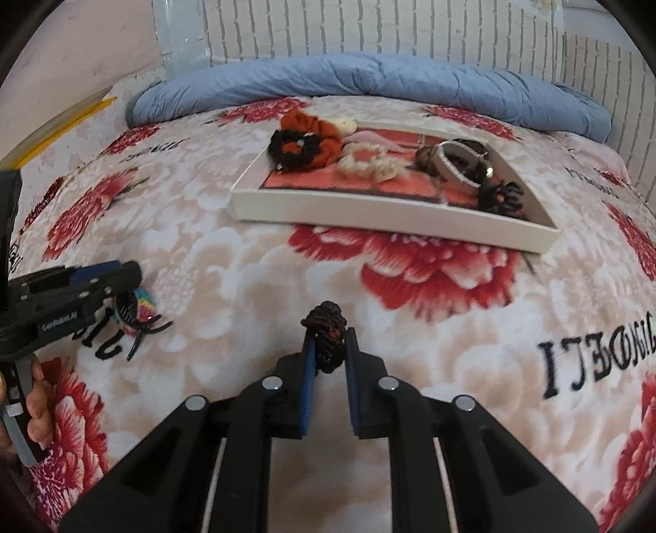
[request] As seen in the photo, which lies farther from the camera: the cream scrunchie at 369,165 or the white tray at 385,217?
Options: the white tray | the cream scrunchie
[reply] the cream scrunchie
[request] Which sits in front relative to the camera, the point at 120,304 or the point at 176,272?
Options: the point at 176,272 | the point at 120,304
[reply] the point at 120,304
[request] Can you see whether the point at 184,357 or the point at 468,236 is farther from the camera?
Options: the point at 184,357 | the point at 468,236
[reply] the point at 468,236
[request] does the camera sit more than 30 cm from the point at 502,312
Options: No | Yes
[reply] No
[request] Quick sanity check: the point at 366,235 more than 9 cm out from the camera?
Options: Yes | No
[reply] Yes
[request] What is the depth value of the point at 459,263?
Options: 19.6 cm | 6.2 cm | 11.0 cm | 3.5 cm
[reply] 19.6 cm
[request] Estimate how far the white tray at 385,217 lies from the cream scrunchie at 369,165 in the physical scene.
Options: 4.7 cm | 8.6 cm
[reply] 8.6 cm
